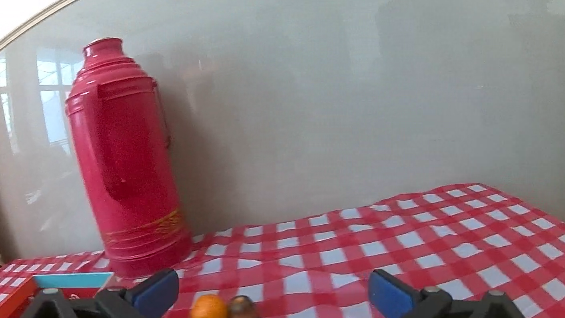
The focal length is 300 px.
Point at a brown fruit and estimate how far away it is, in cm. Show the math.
Location: (242, 310)
Endpoints: (228, 312), (257, 310)
Size in the image = √((257 - 228)² + (312 - 310)²) = 29 px
True size ≈ 2.8 cm
Distance from the camera = focal length · true size / size in the image = 300 · 2.8 / 29 = 29.0 cm
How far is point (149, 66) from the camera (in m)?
0.456
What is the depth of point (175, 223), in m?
0.430
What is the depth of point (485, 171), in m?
0.518
